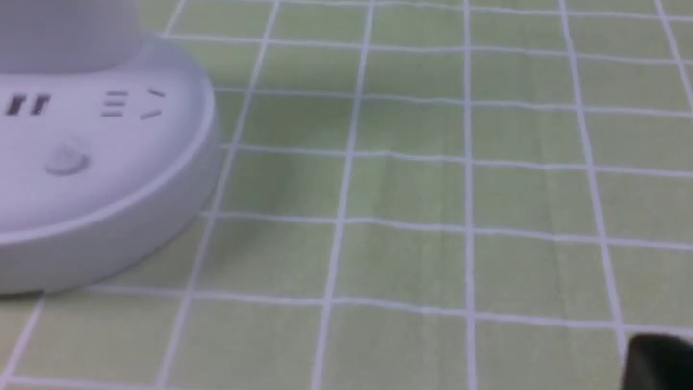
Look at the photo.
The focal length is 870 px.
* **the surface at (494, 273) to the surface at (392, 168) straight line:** 6.5 centimeters.
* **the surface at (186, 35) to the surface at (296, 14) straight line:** 5.5 centimeters.
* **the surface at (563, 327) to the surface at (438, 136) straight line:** 10.5 centimeters.
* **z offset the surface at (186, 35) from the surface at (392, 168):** 7.3 centimeters.
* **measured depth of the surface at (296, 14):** 43.0 centimeters.
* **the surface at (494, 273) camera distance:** 30.2 centimeters.
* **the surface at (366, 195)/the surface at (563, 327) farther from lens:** The surface at (366, 195).
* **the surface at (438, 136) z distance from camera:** 35.8 centimeters.
